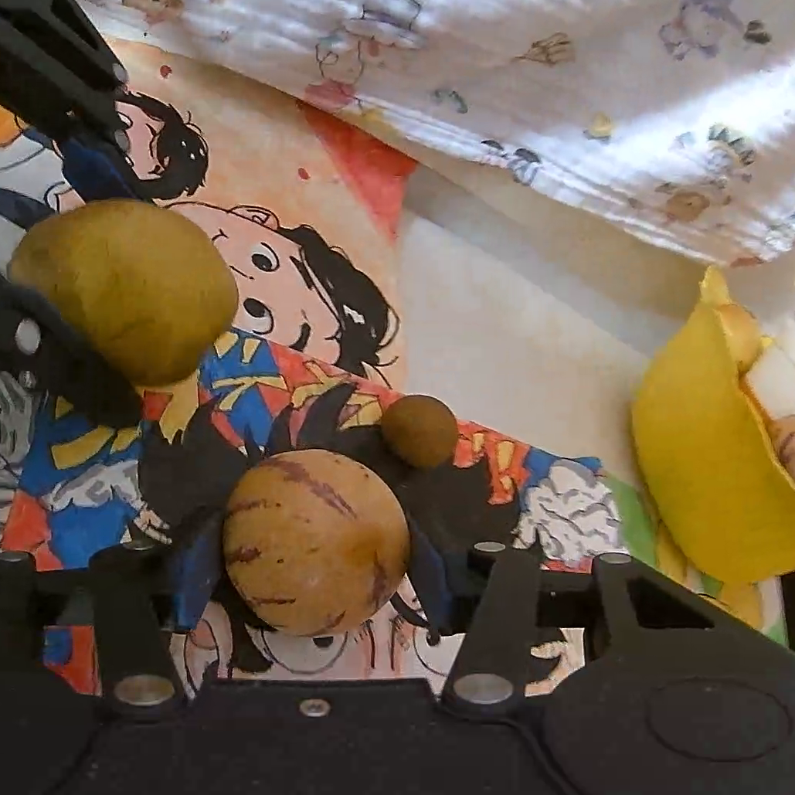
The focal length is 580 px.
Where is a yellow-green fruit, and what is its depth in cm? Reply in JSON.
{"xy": [134, 275], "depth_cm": 14.0}
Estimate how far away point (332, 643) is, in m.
0.17
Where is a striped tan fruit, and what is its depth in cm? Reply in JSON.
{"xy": [314, 529], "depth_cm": 12.6}
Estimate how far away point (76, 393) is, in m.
0.14
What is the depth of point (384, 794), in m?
0.04
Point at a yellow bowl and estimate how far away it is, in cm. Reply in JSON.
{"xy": [722, 491], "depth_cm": 24.8}
